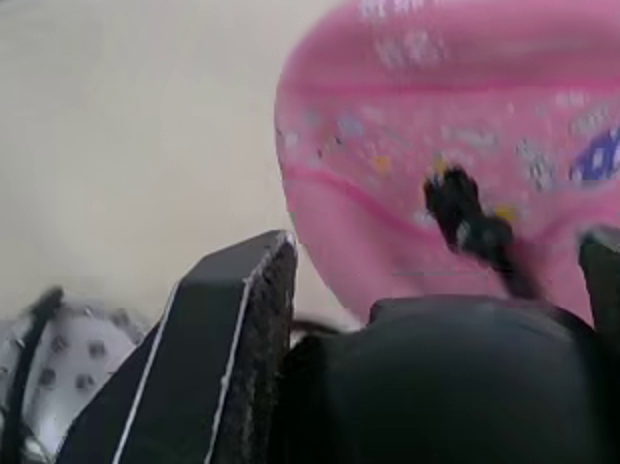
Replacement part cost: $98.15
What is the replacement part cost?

$98.15

What is the distance between the camera and the point at (469, 221)? Use mm.

265 mm

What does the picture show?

A blurry wrist-camera view shows black gripper parts in front of a pink patterned item with a black object over it, on a pale surface, with a white dotted item at the lower left.

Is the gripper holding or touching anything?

It's too blurry to tell for sure, though a dark rounded shape sits between the black gripper parts.

Looking at this photo, what's the depth of the spot at (287, 409)? Use mm.

79 mm

